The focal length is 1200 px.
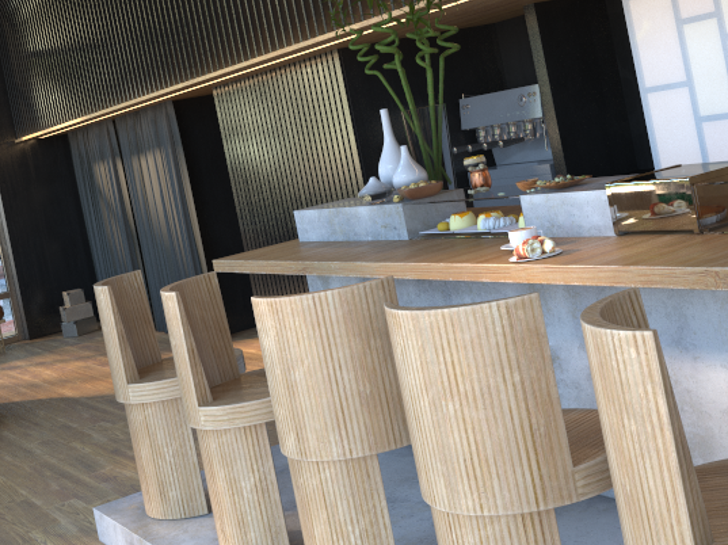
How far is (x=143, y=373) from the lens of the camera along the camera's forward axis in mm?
5074

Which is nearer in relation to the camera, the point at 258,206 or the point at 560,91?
the point at 560,91

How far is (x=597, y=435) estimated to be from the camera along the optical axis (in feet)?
9.73

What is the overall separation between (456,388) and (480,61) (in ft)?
17.6

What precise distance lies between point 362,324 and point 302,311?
17cm

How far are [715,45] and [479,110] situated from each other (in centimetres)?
221

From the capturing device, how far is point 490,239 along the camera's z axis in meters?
4.42

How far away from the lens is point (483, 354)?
108 inches

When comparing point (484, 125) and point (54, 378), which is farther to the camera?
point (54, 378)

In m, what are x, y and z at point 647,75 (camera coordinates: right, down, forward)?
(1.39, -0.96, 5.83)

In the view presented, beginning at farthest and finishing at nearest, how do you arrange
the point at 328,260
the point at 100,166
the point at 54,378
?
the point at 100,166 > the point at 54,378 > the point at 328,260

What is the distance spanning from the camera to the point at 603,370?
2245 mm

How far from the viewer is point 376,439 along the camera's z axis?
11.4ft

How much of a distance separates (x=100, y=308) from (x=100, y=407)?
354 centimetres

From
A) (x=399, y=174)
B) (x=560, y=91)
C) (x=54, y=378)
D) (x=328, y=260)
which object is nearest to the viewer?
(x=328, y=260)

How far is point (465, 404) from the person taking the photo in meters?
2.78

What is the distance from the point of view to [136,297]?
5.25 metres

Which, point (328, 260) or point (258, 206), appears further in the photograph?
point (258, 206)

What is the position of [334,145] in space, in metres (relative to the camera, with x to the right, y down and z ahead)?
(-0.19, -0.81, 7.64)

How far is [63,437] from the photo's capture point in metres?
7.62

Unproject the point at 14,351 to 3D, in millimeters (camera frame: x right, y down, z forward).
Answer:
(-3414, 761, 11928)

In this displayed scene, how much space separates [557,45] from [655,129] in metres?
1.13

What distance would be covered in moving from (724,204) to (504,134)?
404cm
